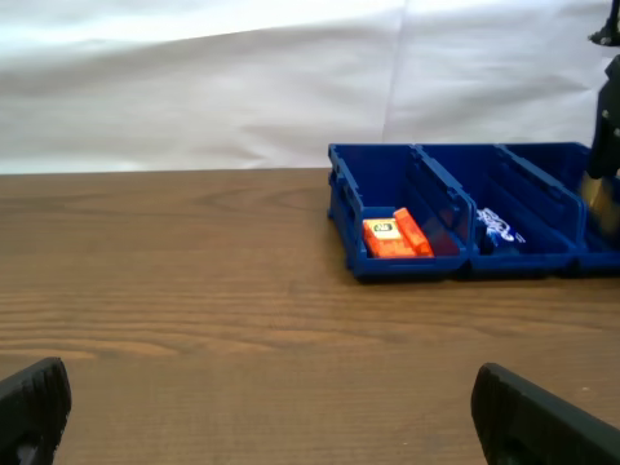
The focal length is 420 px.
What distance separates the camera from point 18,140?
0.55 meters

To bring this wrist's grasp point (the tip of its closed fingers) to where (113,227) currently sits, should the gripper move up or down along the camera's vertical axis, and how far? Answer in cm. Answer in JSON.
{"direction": "up", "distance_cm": 4.1}

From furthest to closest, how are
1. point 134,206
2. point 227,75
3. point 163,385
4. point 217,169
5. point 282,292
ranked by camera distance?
point 217,169 → point 227,75 → point 134,206 → point 282,292 → point 163,385

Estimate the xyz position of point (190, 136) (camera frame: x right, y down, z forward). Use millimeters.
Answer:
(-171, -137, 581)

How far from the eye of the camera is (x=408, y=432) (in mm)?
274

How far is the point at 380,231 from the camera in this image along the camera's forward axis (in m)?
0.42

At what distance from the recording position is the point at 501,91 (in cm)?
60.0

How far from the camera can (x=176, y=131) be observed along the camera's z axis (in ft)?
1.89

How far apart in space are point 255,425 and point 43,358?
172mm

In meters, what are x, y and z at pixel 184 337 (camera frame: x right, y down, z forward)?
(-0.101, 0.084, 0.326)

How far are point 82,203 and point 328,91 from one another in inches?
13.92

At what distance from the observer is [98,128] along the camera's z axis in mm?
561

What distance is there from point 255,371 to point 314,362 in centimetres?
4.5

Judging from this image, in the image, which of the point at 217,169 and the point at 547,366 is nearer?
the point at 547,366

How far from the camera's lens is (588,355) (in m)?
0.34

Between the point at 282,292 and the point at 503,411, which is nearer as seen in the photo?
the point at 503,411

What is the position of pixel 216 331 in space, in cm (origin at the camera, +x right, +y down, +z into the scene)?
(-7.7, 8.1, 33.5)

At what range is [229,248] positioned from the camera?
44.0 cm

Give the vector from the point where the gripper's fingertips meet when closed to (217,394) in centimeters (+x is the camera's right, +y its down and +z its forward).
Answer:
(-5.3, 7.6, 18.8)

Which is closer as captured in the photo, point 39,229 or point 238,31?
point 39,229

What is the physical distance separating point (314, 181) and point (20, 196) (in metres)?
0.40

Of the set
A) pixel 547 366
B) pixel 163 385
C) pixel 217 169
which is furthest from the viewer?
pixel 217 169

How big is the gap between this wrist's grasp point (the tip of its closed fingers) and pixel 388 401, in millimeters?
222

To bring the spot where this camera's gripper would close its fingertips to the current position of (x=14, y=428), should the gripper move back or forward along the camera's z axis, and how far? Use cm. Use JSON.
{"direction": "back", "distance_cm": 2.1}

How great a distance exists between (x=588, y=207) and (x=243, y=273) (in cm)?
37.8

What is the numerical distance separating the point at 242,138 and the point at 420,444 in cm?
44.9

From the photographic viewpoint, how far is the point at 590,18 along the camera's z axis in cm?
56.9
